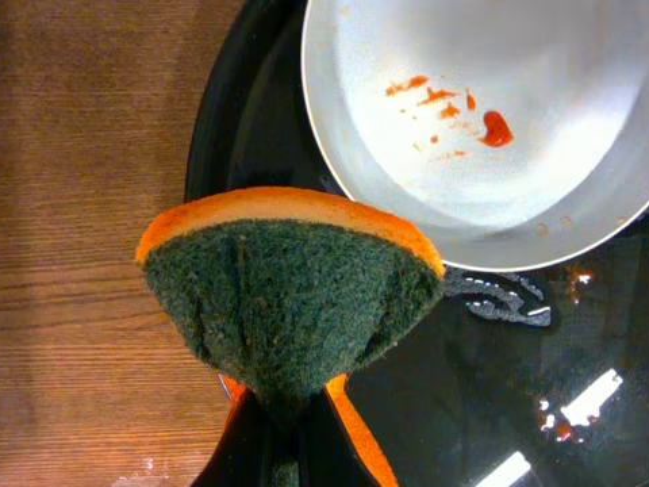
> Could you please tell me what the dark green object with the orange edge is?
A cleaning sponge
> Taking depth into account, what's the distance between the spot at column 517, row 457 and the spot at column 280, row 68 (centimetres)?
about 23.8 cm
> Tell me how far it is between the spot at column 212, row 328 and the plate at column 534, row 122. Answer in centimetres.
about 20.4 cm
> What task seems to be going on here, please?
Wiping a dirty dish clean
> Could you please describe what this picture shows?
A dark gripper pinches a green and orange sponge above a wooden surface, beside a pale, shallow dish with red smears that rests on a wet black tray or plate.
